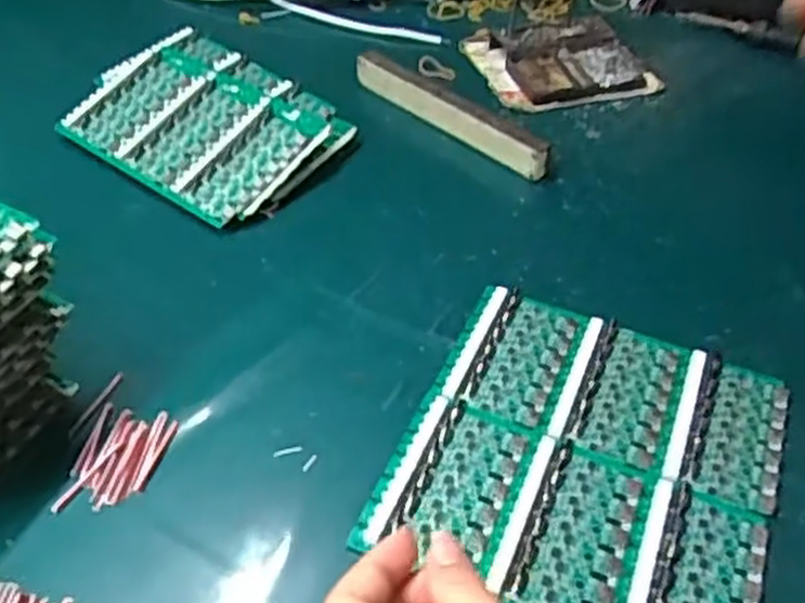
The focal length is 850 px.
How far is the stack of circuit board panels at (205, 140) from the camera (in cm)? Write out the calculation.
Edges: (107, 68), (300, 186)
Physical span ≈ 18.3 cm
Apparent span = √((300 - 107)² + (186 - 68)²) = 226 px
Distance from the camera = focal length · physical span / apparent span = 850 · 18.3 / 226 = 68.8 cm
